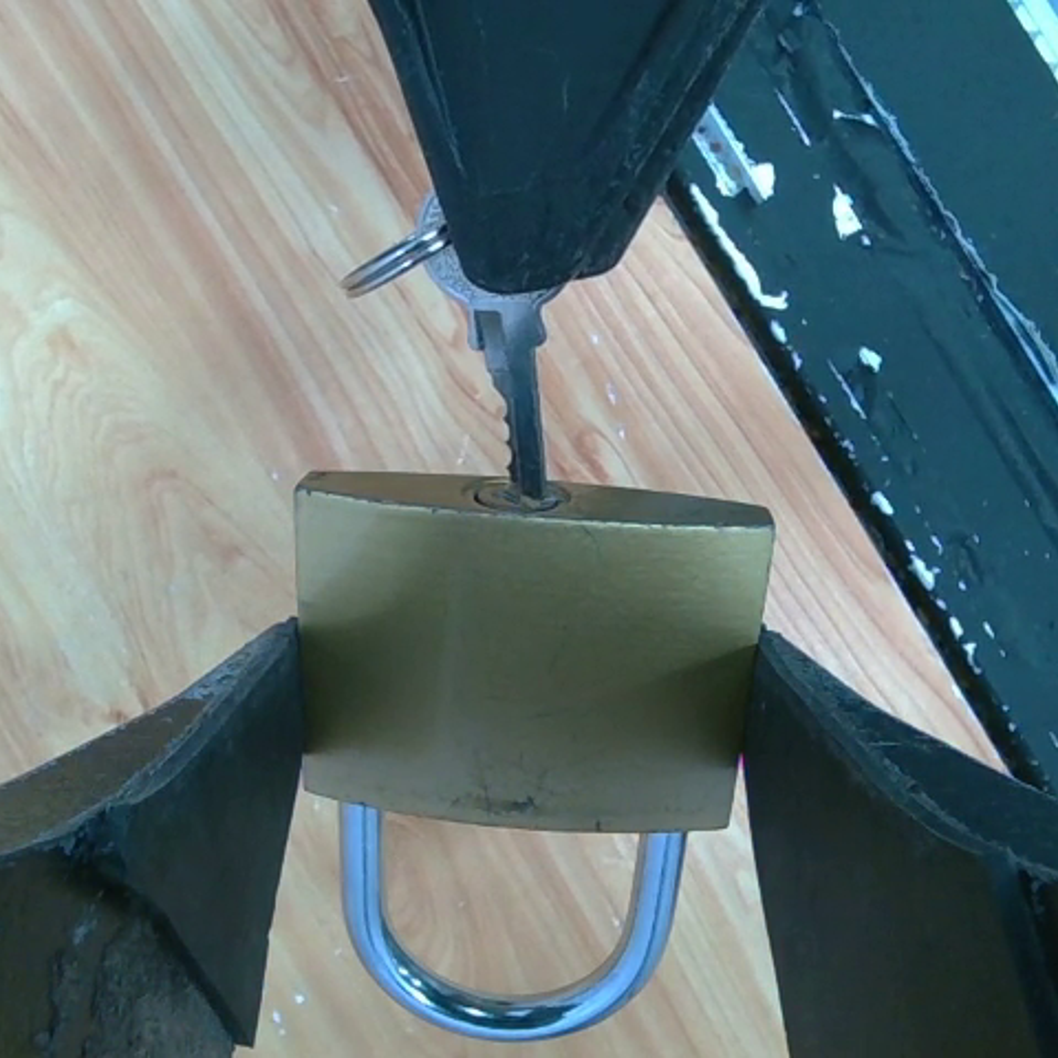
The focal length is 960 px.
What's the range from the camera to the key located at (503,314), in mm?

114 mm.

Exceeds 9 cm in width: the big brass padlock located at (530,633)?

No.

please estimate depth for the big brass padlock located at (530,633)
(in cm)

13.1 cm.

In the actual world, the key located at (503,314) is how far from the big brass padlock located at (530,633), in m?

0.043 m.

